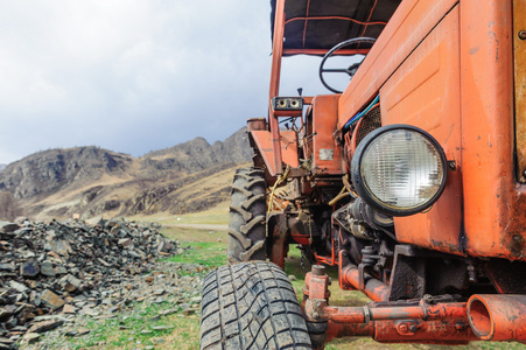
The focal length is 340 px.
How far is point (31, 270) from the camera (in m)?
3.945
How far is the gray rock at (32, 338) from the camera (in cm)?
278.7
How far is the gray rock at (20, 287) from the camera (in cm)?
356.2
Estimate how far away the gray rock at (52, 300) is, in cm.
351.8
